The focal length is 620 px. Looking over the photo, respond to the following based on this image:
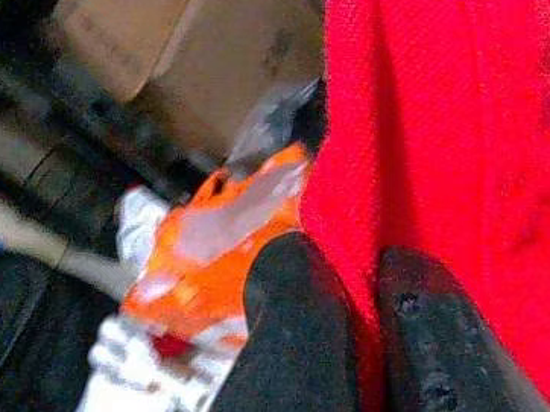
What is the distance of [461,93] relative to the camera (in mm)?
106

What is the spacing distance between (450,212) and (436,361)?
0.146ft

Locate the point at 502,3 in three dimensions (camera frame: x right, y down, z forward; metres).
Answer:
(0.041, -0.037, 0.110)

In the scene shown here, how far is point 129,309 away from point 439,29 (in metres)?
0.937

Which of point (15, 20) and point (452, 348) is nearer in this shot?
point (452, 348)

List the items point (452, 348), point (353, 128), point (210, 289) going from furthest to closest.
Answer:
point (210, 289) > point (353, 128) > point (452, 348)

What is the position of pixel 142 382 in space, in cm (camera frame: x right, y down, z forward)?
(-25.7, 34.2, 119.7)

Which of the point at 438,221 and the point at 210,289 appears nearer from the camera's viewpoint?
the point at 438,221

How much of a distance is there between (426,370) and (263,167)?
86.6cm

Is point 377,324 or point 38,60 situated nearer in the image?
point 377,324

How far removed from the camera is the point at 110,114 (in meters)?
1.050

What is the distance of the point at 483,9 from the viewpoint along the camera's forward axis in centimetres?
10.8

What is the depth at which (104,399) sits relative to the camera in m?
1.228

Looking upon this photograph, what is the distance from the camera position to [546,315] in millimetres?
108

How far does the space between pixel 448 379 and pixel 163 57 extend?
1099mm

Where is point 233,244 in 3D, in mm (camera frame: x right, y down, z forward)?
(-61, 57, 914)

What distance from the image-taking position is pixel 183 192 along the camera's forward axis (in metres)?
1.137

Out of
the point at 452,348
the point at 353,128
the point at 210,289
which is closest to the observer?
the point at 452,348

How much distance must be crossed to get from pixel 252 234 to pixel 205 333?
219mm

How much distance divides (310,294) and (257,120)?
1.128m

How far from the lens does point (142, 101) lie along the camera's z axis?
1103 mm

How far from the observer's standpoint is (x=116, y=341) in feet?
4.227

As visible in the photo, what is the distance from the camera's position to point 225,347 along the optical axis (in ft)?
3.403
